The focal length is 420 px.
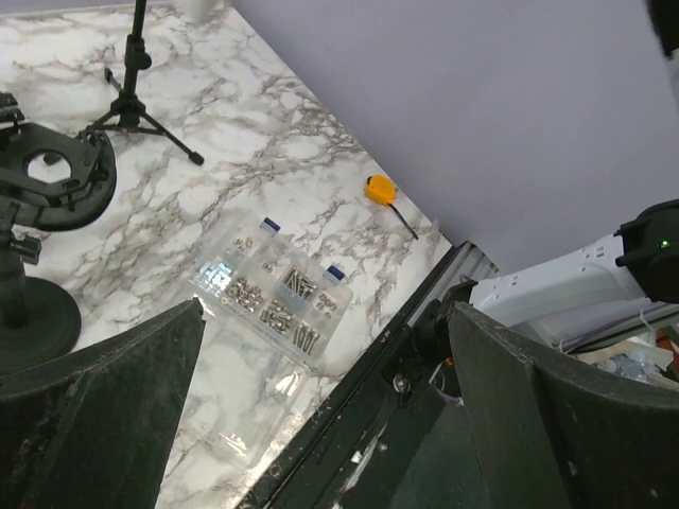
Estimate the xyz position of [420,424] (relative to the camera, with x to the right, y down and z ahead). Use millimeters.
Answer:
(115, 244, 610)

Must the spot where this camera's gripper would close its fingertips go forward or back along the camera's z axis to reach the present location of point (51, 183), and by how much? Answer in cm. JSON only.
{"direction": "forward", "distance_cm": 13.9}

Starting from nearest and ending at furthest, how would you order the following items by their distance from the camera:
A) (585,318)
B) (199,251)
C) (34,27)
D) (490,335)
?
(490,335) < (199,251) < (34,27) < (585,318)

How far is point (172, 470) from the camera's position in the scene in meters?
0.433

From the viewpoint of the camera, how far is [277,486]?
47.8 cm

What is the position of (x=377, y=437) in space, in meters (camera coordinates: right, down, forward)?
(0.048, 0.244, 0.567)

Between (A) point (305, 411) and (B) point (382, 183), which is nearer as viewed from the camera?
(A) point (305, 411)

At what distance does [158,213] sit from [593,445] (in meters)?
0.585

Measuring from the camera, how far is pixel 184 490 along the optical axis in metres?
0.430

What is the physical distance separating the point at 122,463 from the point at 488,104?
0.767m

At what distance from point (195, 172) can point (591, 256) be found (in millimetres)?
539

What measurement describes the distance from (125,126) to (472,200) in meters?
0.621

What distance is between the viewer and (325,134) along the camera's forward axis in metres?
0.826

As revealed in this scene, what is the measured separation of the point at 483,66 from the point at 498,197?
0.239 metres

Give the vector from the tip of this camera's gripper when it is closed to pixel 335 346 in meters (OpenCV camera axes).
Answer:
(-0.003, 0.107, 0.456)

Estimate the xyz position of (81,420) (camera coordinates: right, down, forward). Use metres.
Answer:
(-0.051, 0.032, 0.081)

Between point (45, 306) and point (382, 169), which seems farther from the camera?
point (382, 169)

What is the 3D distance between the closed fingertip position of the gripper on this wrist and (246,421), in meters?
0.401

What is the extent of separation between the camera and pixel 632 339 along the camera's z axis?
828mm

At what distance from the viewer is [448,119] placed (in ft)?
2.542

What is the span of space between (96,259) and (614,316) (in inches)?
33.79

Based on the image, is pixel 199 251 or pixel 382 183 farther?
pixel 382 183

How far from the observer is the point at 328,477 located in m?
0.511

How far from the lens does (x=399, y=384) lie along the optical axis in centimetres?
62.2

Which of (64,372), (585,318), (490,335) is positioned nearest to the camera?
(64,372)

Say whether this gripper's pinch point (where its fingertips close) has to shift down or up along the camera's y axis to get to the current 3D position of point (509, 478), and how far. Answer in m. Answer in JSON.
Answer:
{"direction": "down", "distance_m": 0.033}

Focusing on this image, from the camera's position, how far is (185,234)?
1.868 ft
